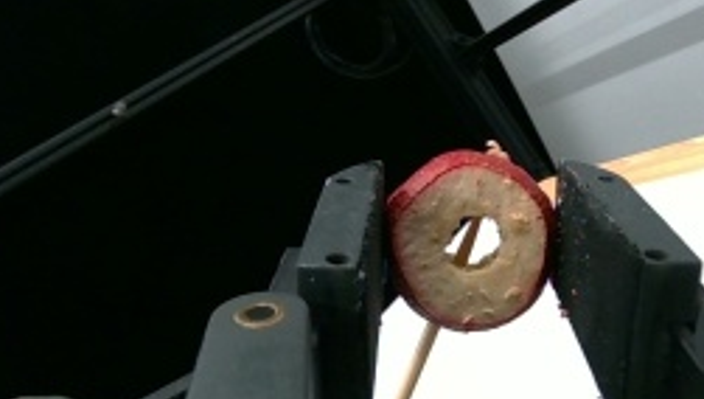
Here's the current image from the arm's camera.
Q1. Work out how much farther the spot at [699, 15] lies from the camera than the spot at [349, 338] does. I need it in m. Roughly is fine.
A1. 1.2m

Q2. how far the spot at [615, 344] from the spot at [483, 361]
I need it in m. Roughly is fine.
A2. 0.3m

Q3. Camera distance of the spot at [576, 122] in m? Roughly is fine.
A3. 1.7m

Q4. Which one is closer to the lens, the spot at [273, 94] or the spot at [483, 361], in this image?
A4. the spot at [483, 361]

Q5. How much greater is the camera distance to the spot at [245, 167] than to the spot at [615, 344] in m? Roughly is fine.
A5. 1.3m

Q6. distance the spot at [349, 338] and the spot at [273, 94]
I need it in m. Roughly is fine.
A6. 1.4m

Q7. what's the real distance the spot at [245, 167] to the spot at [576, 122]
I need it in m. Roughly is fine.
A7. 0.9m

